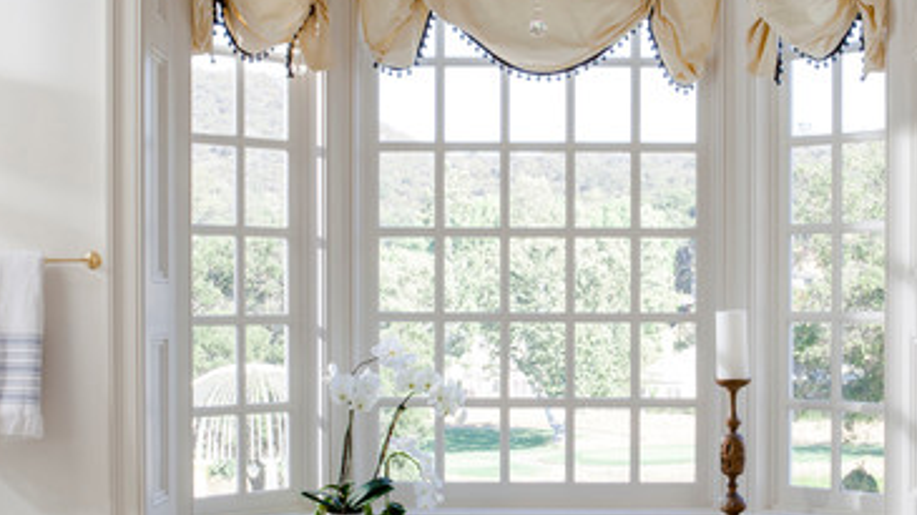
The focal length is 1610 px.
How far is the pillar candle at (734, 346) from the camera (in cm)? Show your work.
Edges: (733, 308), (732, 382)
True span ≈ 21.8 cm
Span in pixels = √((733 − 732)² + (382 − 308)²) = 74 px
Distance = focal length × true span / span in pixels = 1610 × 21.8 / 74 = 474.3 cm
